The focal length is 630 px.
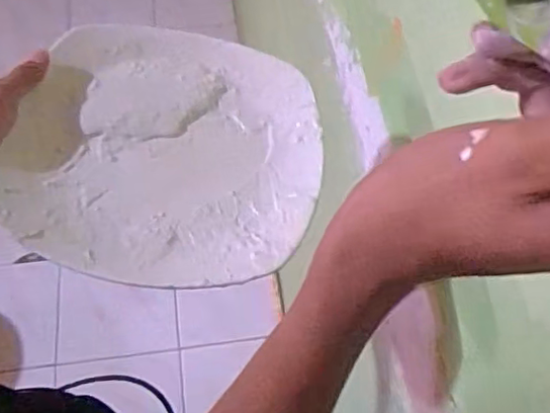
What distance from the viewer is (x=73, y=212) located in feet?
1.456

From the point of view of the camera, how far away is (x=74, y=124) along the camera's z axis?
485 mm

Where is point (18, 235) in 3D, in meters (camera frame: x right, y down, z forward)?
(-0.165, 0.018, 0.408)

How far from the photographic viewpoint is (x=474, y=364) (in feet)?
1.683

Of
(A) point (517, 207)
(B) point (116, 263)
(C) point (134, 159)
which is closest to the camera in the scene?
(A) point (517, 207)

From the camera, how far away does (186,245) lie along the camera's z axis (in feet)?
1.465

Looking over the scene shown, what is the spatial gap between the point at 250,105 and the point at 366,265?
334 millimetres

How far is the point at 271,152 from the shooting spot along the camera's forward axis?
1.643 ft

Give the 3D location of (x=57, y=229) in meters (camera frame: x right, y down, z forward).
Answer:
(-0.147, 0.015, 0.428)

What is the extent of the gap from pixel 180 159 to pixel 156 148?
0.068ft

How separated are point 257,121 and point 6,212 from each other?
0.205 metres

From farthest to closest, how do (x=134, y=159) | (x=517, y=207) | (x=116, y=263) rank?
1. (x=134, y=159)
2. (x=116, y=263)
3. (x=517, y=207)

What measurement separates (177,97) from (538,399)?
1.173 ft

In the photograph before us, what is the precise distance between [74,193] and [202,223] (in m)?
0.094

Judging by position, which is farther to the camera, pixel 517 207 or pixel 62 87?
pixel 62 87

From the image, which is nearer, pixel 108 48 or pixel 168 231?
pixel 168 231

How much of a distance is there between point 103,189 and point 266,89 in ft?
0.530

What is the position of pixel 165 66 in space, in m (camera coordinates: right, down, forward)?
(-0.092, -0.118, 0.527)

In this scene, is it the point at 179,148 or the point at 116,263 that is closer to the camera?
the point at 116,263

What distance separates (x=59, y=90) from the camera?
491 millimetres

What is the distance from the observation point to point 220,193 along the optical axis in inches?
18.72

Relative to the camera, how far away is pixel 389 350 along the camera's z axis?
71.8cm

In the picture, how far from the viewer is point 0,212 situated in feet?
1.377
